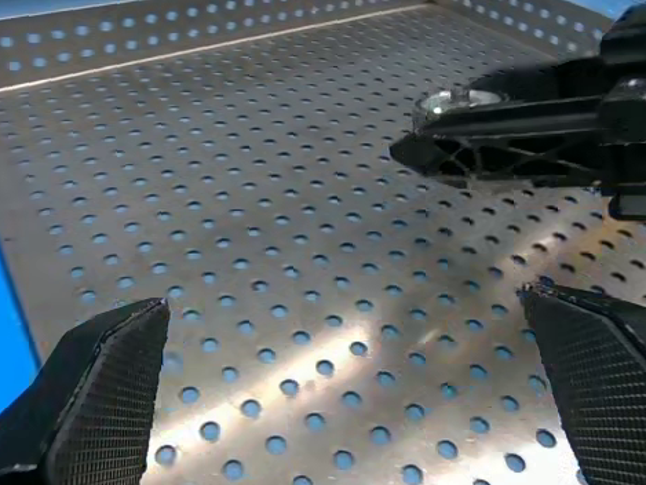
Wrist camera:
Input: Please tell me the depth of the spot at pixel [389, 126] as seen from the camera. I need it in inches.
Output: 13.4 in.
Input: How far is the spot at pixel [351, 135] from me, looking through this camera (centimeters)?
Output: 33.2 cm.
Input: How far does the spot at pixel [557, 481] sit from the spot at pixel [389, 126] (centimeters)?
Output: 21.9 cm.
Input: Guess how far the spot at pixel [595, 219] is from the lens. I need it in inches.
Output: 11.6 in.
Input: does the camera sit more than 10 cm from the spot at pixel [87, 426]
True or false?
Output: False.
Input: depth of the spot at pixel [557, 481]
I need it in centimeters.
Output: 19.0 cm.
